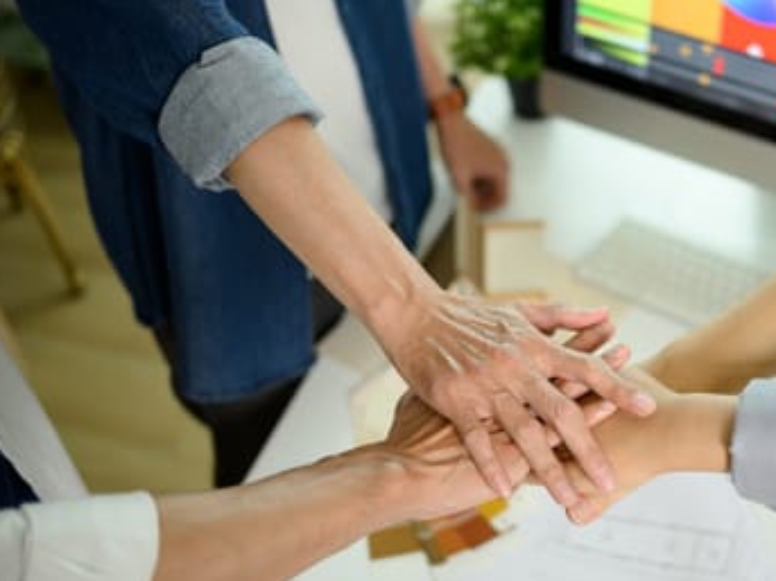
The straight-line distance between the gray sleeve cuff located at 229,107 and the white keyboard located at 668,272 is 0.6 metres.
The white keyboard appears at a camera distance of 2.0 metres.
